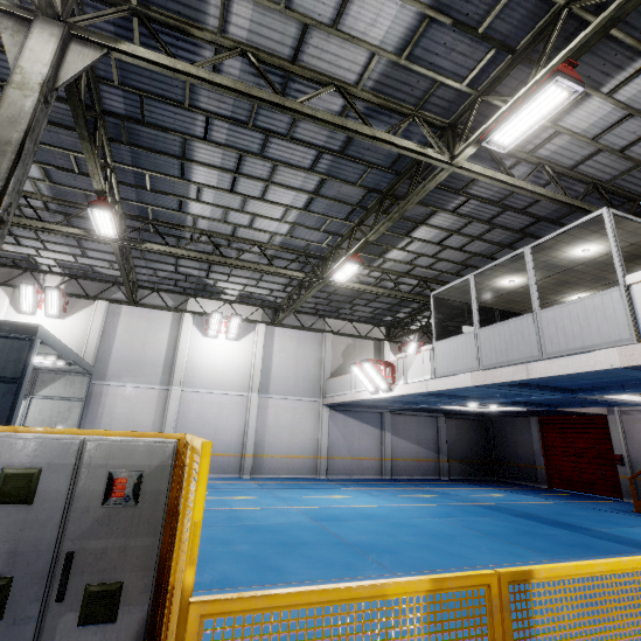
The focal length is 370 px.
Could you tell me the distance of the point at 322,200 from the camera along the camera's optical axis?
1151 cm

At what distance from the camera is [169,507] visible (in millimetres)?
3728

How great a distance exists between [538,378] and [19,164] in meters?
10.8

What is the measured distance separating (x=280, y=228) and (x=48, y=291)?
11.8 metres

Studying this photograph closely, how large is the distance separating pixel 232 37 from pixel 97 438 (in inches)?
284

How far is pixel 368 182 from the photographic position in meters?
10.6

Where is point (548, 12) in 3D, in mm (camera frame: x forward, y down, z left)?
(6063, -5199, -3832)

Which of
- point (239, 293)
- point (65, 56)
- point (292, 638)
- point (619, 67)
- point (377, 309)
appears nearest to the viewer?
point (292, 638)

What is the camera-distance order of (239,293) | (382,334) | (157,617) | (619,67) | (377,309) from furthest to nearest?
(382,334), (377,309), (239,293), (619,67), (157,617)

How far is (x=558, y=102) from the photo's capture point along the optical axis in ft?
19.9

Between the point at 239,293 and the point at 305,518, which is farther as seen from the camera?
the point at 239,293

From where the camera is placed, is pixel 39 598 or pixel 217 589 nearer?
pixel 39 598

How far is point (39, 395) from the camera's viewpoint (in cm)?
1525

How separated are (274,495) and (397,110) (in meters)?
13.3

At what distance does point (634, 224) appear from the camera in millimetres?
8441

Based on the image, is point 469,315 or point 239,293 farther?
point 469,315

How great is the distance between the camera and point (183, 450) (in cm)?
385

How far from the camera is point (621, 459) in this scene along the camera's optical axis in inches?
697

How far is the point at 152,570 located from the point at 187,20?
8138 mm

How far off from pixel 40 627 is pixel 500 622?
10.1ft

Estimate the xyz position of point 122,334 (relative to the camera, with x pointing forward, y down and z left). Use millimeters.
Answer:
(18650, 652, 9925)

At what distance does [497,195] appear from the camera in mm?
10914

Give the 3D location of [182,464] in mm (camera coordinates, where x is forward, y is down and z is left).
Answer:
(3809, 1427, 1381)
